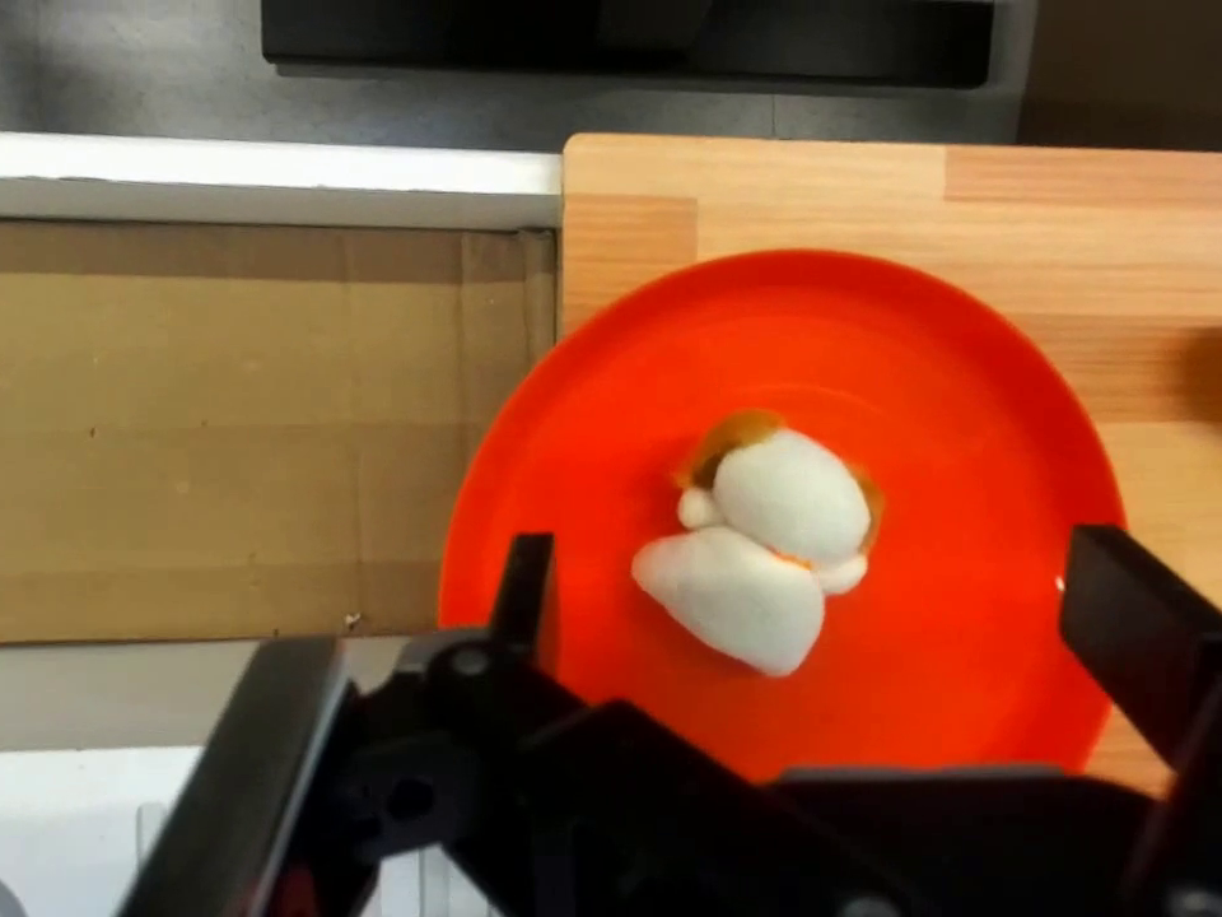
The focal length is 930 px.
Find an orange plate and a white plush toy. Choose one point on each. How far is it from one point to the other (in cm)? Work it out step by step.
Orange plate: pixel (824, 335), depth: about 26.7 cm
White plush toy: pixel (778, 504), depth: about 23.8 cm
Difference in the image plane: about 5.0 cm
Depth difference = 26.7 - 23.8 = 2.9 cm
Straight-line distance = sqrt(difference in the image plane^2 + depth difference^2) = sqrt(5.0^2 + 2.9^2) = 5.8 cm
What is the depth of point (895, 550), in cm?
27.3
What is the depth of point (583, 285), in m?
0.271
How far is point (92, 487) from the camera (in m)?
0.348
